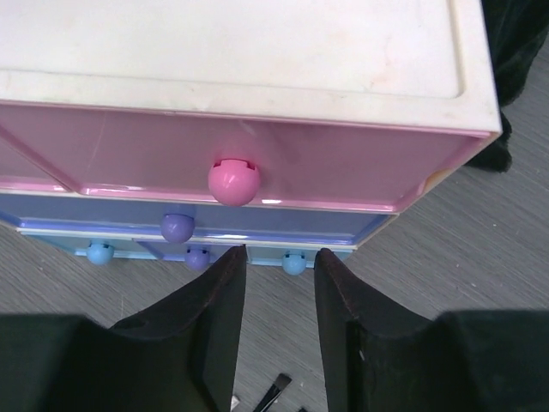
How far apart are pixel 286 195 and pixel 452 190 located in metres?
0.254

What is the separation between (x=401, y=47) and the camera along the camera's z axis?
4.36 inches

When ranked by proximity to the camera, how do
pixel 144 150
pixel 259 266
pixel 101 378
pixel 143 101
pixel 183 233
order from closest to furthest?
pixel 101 378 → pixel 143 101 → pixel 144 150 → pixel 183 233 → pixel 259 266

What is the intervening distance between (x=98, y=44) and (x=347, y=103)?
2.89 inches

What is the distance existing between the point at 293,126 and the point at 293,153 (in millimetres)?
17

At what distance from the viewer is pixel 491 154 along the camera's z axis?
1.136 ft

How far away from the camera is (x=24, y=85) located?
0.332 feet

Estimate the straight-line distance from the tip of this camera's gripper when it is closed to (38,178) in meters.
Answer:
0.107

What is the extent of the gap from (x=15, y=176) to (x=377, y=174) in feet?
0.488

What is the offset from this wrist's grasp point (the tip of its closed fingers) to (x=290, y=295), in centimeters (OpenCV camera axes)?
(1.2, 5.7, 16.9)

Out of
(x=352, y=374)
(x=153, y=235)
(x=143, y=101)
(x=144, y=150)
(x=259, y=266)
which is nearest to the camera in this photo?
(x=352, y=374)

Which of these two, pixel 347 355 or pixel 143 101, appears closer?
pixel 347 355

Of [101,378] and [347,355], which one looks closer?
[101,378]

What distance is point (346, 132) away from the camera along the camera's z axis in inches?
4.23

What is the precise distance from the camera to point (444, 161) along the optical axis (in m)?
0.123

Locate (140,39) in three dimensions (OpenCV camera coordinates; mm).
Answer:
(-39, -48, 109)

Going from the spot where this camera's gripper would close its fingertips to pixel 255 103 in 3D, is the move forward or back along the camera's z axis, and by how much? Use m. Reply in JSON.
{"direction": "back", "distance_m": 0.046}

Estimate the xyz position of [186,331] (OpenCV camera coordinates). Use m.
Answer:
(-0.016, 0.022, 0.066)

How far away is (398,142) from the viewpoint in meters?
0.111

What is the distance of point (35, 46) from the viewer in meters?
0.106

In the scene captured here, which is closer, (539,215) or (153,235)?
(153,235)

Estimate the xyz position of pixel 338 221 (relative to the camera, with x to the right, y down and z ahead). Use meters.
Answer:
(0.035, 0.009, 0.201)

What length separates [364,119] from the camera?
0.102 meters

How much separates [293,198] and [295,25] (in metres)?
0.075

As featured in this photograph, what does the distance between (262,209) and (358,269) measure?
17.1 cm

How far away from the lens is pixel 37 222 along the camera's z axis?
0.230 m

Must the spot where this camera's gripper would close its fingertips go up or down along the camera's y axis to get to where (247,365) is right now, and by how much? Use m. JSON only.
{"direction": "down", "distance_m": 0.109}
